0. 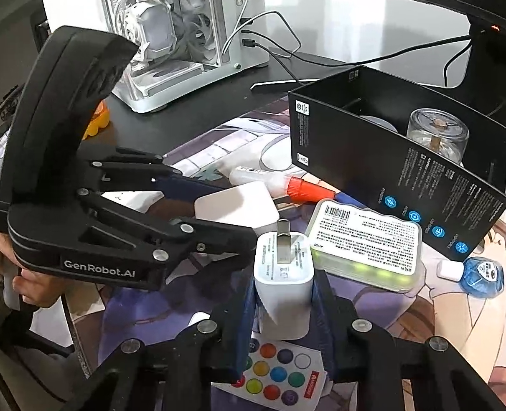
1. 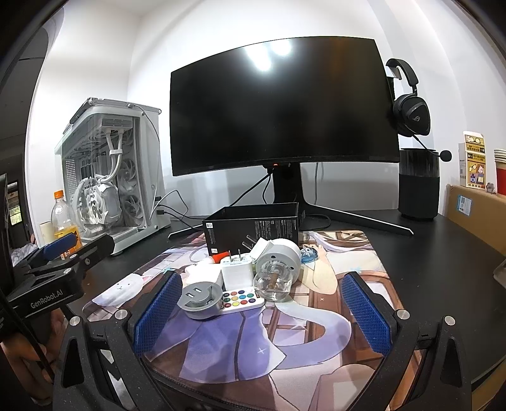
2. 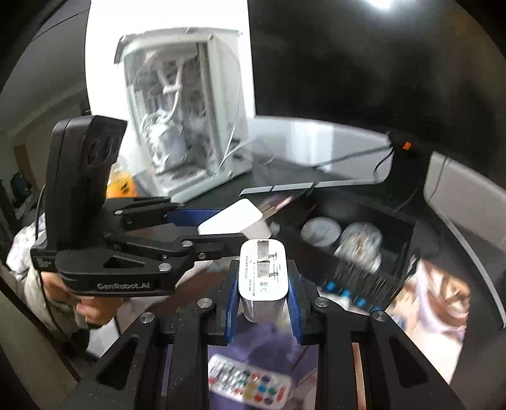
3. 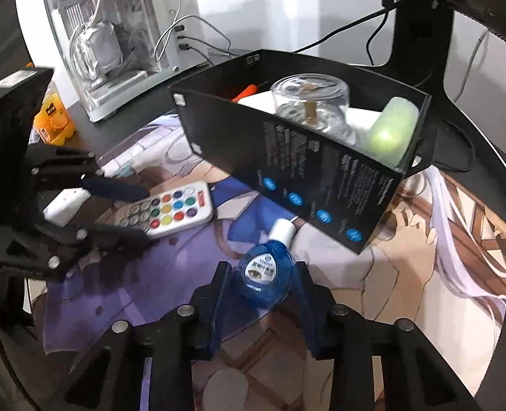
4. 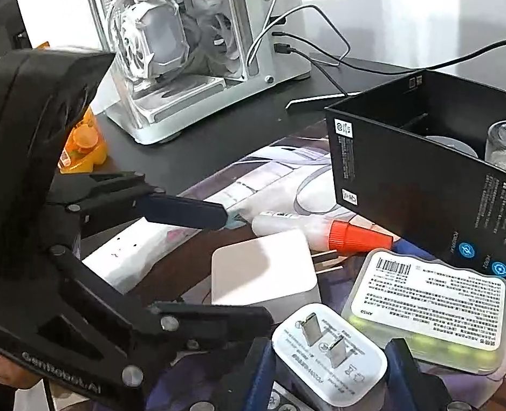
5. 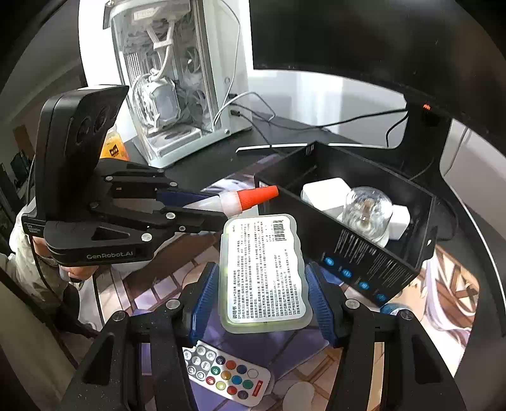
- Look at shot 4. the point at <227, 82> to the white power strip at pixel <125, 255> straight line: 31.9 cm.
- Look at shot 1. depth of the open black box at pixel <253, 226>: 32.4 cm.
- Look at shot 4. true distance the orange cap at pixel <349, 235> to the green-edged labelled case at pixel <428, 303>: 6.1 cm.
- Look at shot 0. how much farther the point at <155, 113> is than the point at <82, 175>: 25.1 cm.
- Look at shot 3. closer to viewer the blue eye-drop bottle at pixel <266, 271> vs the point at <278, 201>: The blue eye-drop bottle at pixel <266, 271>.
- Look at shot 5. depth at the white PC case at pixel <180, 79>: 38.5 cm.
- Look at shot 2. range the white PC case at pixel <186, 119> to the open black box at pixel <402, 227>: 56.5 cm.
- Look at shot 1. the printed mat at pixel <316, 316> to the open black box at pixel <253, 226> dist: 18.2 cm.
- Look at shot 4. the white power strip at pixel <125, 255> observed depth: 25.2 cm.
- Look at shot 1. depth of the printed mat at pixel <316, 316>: 18.6 cm.
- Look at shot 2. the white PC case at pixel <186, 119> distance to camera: 47.3 cm.
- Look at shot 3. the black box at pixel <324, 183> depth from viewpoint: 10.9 cm.
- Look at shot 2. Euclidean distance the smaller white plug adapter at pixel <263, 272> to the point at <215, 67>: 44.8 cm.
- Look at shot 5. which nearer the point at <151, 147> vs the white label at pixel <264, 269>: The white label at pixel <264, 269>.
